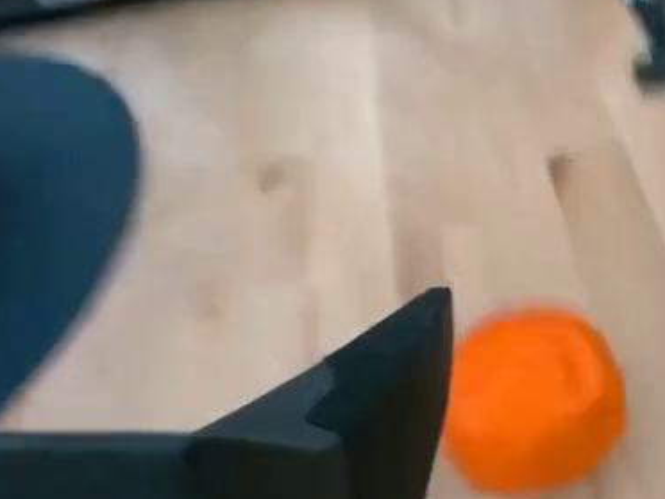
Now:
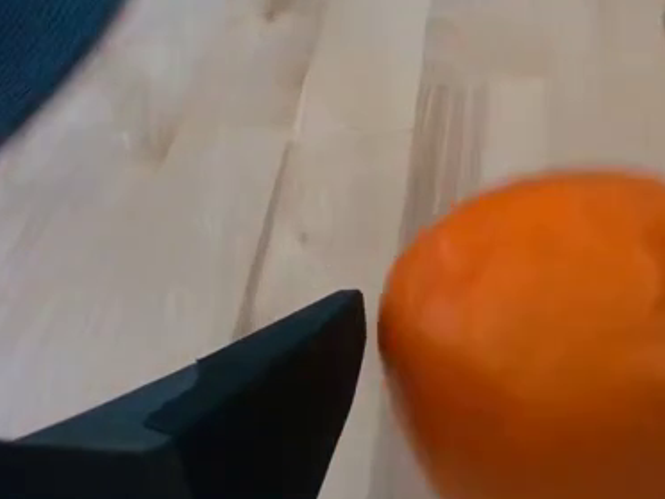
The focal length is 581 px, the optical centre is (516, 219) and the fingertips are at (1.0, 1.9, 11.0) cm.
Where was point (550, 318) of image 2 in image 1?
[520, 401]
